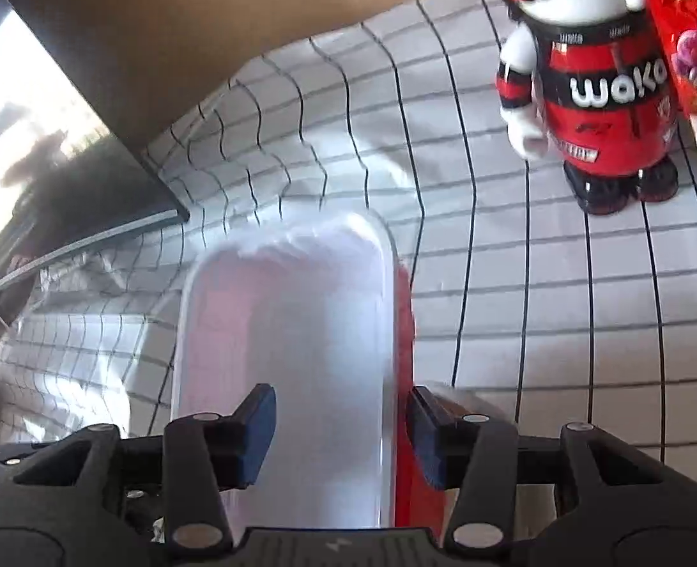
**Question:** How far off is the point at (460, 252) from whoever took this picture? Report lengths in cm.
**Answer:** 38.0

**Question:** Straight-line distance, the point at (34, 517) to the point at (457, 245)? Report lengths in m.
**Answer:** 0.365

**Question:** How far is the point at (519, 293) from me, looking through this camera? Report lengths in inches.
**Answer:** 13.1

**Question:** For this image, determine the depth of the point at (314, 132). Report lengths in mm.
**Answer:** 419

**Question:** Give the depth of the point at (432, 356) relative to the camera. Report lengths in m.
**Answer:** 0.342

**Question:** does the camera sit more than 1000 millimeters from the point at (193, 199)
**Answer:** No.

